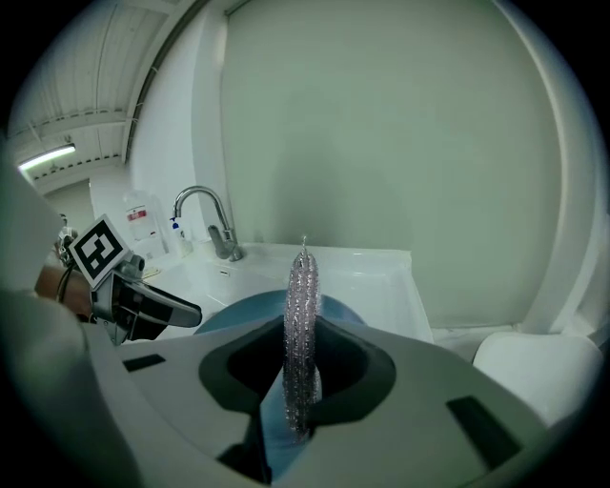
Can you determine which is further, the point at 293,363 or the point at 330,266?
the point at 330,266

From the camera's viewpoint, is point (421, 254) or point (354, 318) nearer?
point (354, 318)

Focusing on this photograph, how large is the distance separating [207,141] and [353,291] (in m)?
0.849

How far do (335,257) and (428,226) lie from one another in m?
0.310

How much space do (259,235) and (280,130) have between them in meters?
0.449

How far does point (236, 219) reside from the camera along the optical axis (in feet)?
2.251

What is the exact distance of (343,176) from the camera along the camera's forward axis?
418 mm

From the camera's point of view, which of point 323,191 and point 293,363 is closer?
point 293,363

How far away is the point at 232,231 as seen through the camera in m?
0.442

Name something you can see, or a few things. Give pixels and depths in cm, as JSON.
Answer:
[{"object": "flat sparkly silver scrubber", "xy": [302, 286], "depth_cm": 9.7}]

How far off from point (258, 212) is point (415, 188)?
22.99 inches

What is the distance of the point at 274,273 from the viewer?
1.261 ft

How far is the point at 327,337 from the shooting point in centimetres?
7.9

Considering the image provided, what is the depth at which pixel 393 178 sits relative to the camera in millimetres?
356

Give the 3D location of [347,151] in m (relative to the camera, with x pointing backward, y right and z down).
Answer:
(-0.384, 0.143, -0.286)

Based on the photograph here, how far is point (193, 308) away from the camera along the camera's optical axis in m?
0.159

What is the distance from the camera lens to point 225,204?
67.2cm

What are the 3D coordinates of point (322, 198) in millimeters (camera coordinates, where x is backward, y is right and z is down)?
(-472, 74, -155)
